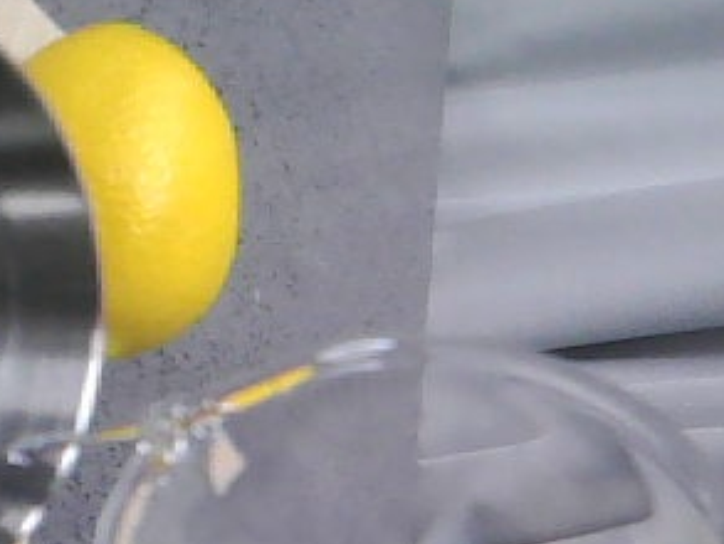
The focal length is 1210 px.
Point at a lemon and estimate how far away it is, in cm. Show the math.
Pixel: (139, 114)
Edges: (106, 23), (194, 319)
Size in the image = sqrt((194 - 106)^2 + (319 - 23)^2) = 309 px
Physical size: about 7.6 cm
Depth = focal length * physical size / size in the image = 1210 * 7.6 / 309 = 29.8 cm
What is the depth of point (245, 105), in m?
0.497
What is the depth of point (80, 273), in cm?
11.5
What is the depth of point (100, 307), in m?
0.116
